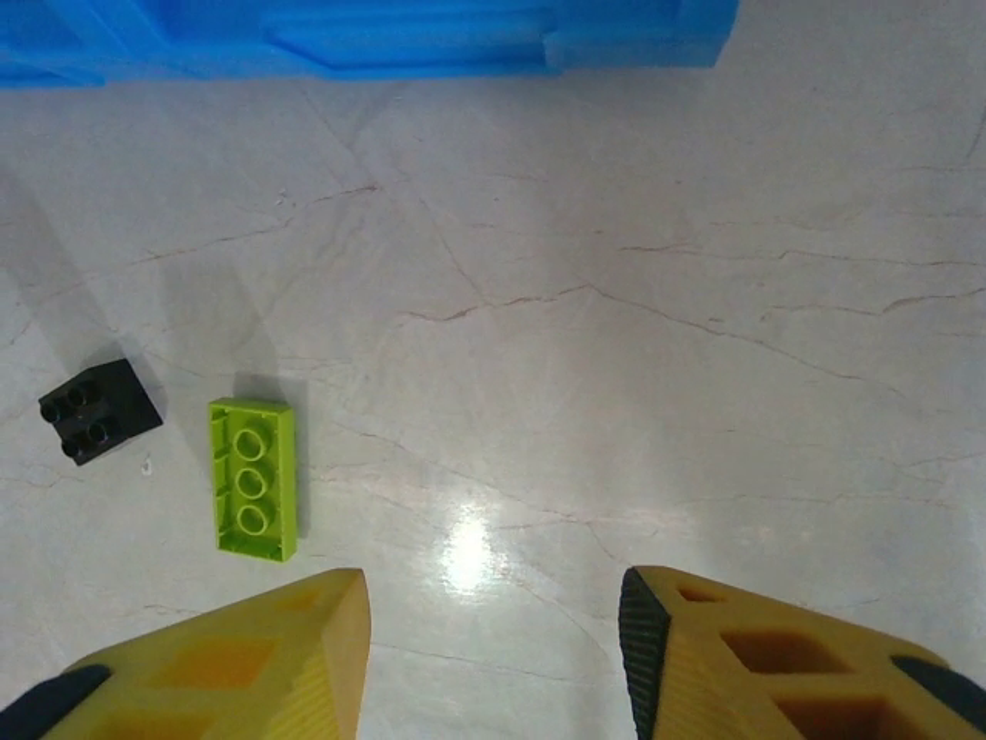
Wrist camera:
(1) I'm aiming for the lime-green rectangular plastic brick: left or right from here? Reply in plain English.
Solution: Aligning the TCP with the lime-green rectangular plastic brick requires a shift to the left.
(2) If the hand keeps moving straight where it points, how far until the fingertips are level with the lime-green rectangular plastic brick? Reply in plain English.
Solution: Along where the gripper points, the separation between its tips and the lime-green rectangular plastic brick is 0.130 m.
